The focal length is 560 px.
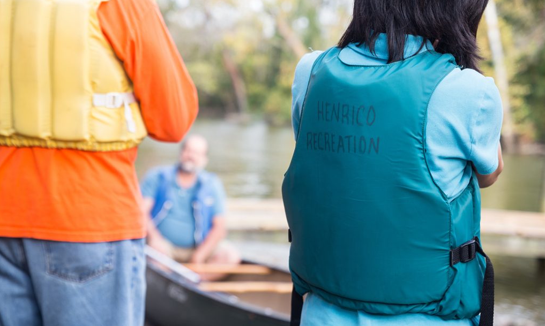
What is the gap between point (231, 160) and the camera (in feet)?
62.0

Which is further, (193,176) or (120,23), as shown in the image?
(193,176)

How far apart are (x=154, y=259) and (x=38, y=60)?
3459 mm

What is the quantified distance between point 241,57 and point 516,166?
14.3m

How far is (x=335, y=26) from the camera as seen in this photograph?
39.0 ft

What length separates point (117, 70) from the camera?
152cm

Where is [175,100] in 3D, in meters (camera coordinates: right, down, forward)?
(-0.27, -0.18, 1.59)

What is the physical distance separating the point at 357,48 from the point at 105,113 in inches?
27.6

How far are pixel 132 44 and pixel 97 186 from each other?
1.26 ft

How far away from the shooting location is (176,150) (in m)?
21.9

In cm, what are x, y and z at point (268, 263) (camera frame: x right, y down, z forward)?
(-3, 88, 491)

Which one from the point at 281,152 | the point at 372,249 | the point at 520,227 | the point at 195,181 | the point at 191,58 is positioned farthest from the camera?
the point at 191,58

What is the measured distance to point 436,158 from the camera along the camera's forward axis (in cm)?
114

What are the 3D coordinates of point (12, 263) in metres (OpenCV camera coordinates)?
(-0.67, 0.26, 1.45)

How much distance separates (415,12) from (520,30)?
55.8 feet

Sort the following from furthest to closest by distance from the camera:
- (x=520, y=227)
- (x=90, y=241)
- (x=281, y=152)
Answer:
(x=281, y=152) → (x=520, y=227) → (x=90, y=241)

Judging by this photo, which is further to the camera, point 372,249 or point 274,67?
point 274,67

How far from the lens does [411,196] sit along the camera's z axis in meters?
1.13

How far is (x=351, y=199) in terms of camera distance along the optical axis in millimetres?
1167

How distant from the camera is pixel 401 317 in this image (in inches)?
46.6

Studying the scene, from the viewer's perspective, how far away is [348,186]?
46.1 inches

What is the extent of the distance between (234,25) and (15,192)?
1515 cm
